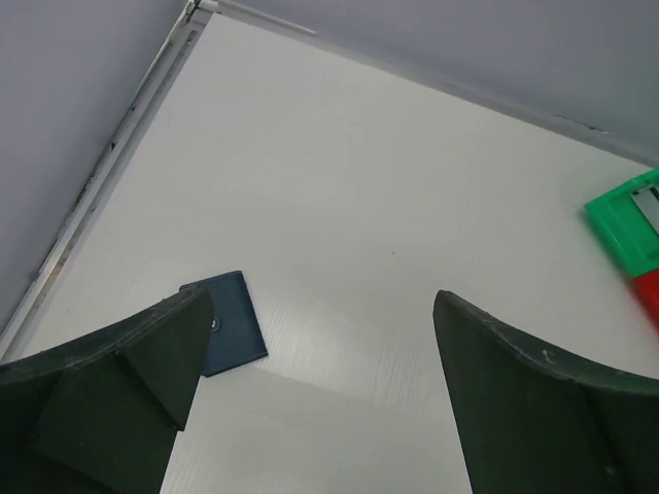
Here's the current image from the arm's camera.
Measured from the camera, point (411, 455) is 0.46 m away.
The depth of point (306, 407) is 0.46 m.
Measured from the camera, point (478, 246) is 0.55 m away.
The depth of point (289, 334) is 0.48 m.
